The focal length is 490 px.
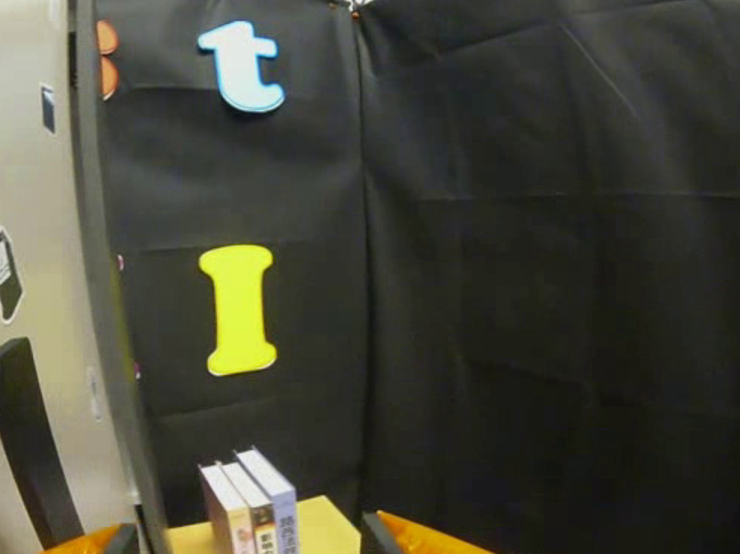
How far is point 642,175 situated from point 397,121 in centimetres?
54.4

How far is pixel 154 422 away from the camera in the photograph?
884mm

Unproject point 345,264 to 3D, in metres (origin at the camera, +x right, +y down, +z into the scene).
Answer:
(-0.052, -0.033, 1.094)

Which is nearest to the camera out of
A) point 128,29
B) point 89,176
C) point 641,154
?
point 89,176

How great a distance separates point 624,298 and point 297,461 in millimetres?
813

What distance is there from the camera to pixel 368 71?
1060mm

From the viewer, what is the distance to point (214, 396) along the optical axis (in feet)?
3.125

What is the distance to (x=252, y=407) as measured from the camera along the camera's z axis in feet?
3.285

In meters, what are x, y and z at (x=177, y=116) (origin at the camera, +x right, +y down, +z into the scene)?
(-0.362, -0.376, 0.881)

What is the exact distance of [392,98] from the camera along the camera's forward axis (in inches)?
40.25

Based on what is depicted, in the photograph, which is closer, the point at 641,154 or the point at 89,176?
the point at 89,176

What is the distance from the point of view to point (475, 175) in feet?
2.963

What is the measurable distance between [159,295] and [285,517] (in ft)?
1.776

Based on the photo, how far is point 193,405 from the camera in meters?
0.928

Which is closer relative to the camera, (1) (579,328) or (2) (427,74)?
(1) (579,328)

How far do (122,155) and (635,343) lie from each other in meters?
0.970

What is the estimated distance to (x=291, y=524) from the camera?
0.578 m

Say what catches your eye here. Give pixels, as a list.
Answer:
- black bar handle (21,434)
